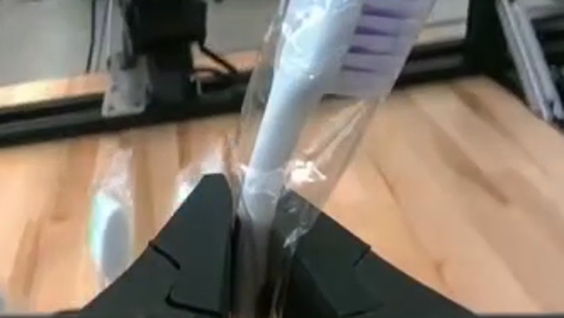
the plastic-wrapped toothbrush at (323, 50) distance from lens - 0.086 meters
closer one (the point at (240, 215), the point at (491, 34)) - The point at (240, 215)
the point at (240, 306) z-depth - 0.090 meters
further back: the point at (201, 220) or the point at (97, 128) - The point at (97, 128)
farther from lens, the point at (422, 68) or the point at (552, 286) - The point at (422, 68)
est. distance the point at (240, 215) to the plastic-wrapped toothbrush at (323, 50) - 0.029 meters
3D dist the point at (201, 220) to the point at (240, 306) - 0.015 meters
